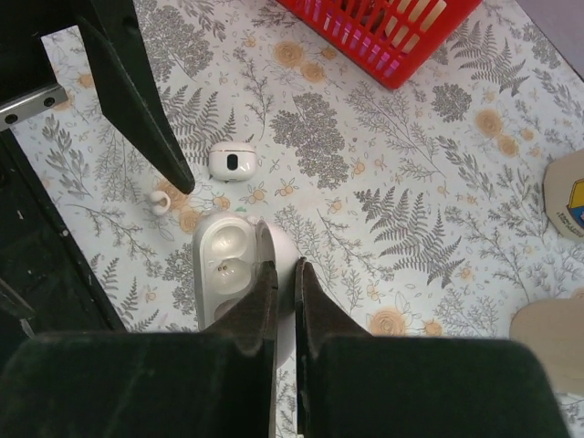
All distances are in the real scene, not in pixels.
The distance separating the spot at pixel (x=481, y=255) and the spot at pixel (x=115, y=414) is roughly 485 millimeters.
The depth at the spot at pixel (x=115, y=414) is 29 millimeters.
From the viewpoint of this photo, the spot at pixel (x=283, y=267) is 134 millimeters away.
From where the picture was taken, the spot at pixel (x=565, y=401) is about 417 millimeters away.
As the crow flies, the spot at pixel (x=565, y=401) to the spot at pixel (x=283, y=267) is 472 millimeters.
